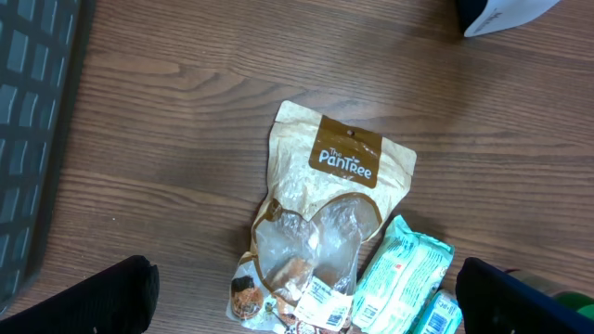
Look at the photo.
If the gripper's shell got scuffed by the teal packet at pixel (405, 272), which side, right or left in the camera's view, would the scuff least likely be on?
Left
Because of the white barcode scanner at pixel (487, 17), which side of the frame is the risky lane, right or left?
Right
